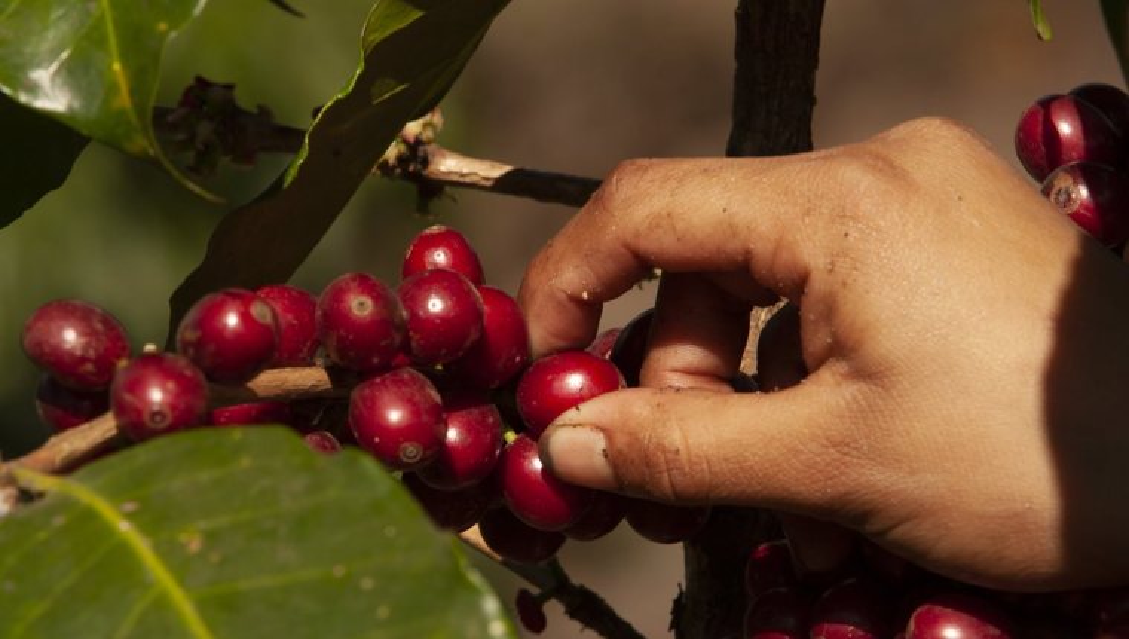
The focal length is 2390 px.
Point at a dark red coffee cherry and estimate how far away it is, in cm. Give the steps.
Location: (76, 344)
Endpoints: (24, 323), (121, 361)
Size in the image = sqrt((121 - 24)^2 + (361 - 323)^2) = 104 px
True size ≈ 1.6 cm
Distance from the camera = focal length * true size / size in the image = 2390 * 1.6 / 104 = 36.8 cm
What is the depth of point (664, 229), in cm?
42.3
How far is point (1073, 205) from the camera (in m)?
0.428
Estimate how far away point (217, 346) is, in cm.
36.5
